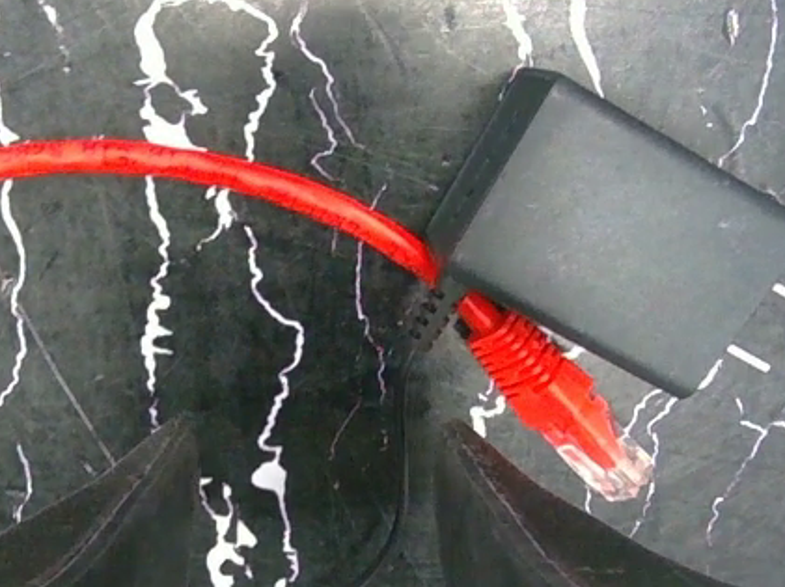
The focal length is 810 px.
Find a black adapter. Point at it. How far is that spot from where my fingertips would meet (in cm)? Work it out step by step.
Where the fingertips would meet: at (283, 430), depth ≈ 14.9 cm
Black adapter: at (595, 228), depth ≈ 12.4 cm
Forward = object depth - fingertip depth = 12.4 - 14.9 = -2.5 cm
Right of the fingertips ≈ 4.9 cm
Down from the fingertips ≈ -3.4 cm
Straight-line distance = √(forward² + right² + down²) = √((-2.5)² + 4.9² + (-3.4)²) = 6.5 cm
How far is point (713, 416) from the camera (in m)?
0.163
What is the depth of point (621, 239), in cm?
12.5
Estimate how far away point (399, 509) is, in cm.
17.0
